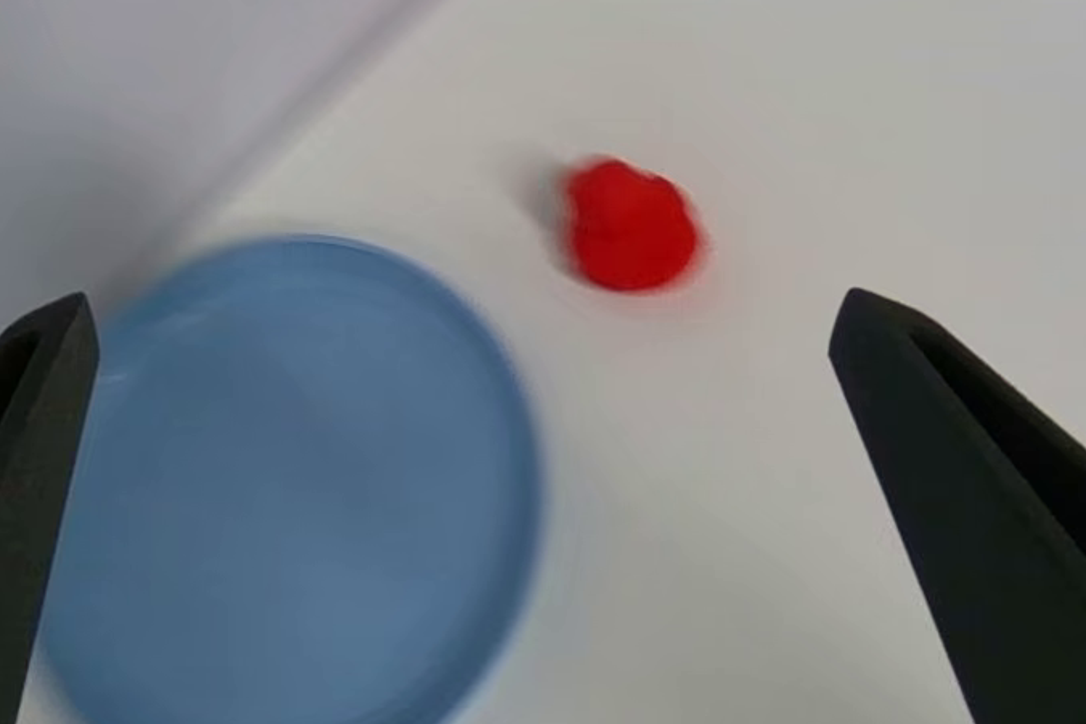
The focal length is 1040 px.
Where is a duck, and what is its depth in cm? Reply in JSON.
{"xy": [630, 227], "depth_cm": 35.4}
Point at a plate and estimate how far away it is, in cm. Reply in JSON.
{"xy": [294, 516], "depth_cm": 38.3}
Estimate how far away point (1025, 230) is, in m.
0.348
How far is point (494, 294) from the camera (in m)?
0.394
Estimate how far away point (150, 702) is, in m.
0.364
